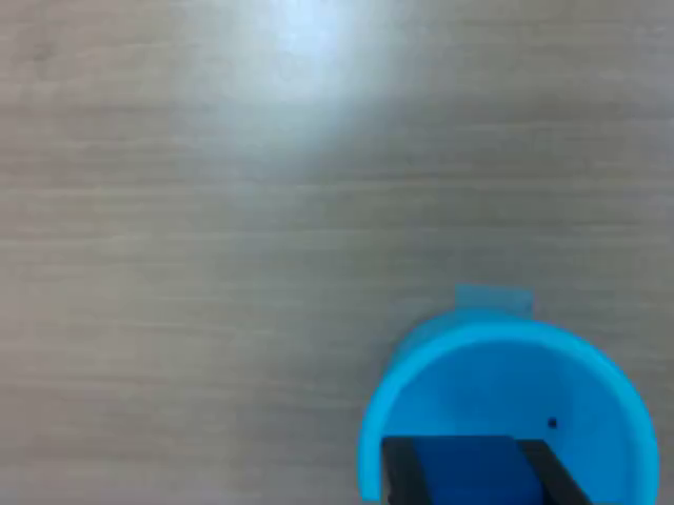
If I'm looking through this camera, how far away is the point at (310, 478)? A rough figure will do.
0.30 metres
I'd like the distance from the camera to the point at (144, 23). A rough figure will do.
0.29 metres
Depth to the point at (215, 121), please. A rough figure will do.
0.29 metres
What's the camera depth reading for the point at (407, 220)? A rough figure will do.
0.29 metres
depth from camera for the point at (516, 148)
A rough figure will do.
0.28 metres
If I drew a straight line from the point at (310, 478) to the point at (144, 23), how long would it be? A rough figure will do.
0.22 metres
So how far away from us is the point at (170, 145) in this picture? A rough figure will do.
0.29 metres
